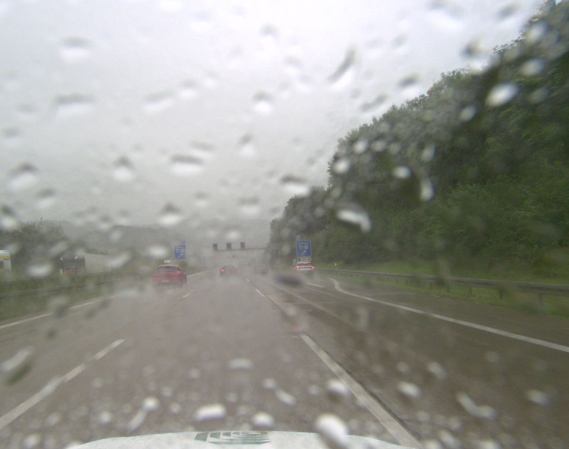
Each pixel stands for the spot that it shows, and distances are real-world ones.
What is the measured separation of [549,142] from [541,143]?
0.42 metres

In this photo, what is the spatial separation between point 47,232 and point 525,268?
7093 centimetres

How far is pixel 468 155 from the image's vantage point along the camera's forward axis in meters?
38.6

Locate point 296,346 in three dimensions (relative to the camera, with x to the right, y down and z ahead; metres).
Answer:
(0.16, 2.17, 7.94)

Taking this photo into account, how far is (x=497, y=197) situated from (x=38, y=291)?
26395 millimetres

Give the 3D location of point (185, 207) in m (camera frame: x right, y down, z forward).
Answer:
(-17.61, -2.79, 76.24)

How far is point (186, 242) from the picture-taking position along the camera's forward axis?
75882 millimetres

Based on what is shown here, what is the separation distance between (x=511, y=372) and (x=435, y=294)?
14.5 metres

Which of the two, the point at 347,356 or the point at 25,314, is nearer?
the point at 347,356

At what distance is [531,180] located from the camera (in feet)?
87.5

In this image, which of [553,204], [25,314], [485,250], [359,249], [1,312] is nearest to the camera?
[1,312]

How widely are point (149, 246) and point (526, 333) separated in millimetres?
71017

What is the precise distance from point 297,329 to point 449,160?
43572 millimetres

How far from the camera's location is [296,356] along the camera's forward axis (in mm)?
7120

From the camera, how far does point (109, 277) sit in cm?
2788

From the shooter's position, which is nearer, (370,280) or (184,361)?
(184,361)

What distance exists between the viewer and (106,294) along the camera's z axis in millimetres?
23326

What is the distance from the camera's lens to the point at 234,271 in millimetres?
45733

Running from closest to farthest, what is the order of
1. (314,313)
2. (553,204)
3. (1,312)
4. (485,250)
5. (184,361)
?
(184,361), (1,312), (553,204), (485,250), (314,313)

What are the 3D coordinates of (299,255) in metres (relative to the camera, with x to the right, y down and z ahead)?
(1.98, 5.50, 77.90)

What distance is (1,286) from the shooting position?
13528 mm

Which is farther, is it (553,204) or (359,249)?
(359,249)

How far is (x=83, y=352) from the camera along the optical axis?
23.7ft
